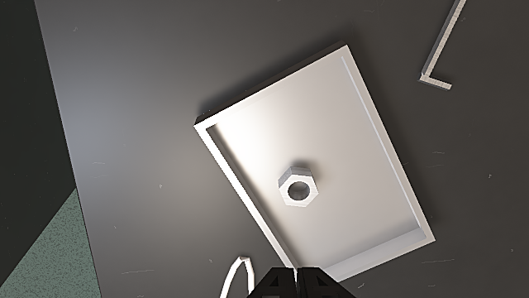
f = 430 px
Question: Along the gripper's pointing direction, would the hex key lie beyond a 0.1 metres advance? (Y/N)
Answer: Y.

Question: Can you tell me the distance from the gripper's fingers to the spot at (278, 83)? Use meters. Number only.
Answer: 0.258

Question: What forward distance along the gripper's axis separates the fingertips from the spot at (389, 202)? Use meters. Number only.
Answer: 0.278

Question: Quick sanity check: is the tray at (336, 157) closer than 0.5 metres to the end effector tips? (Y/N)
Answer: Y.

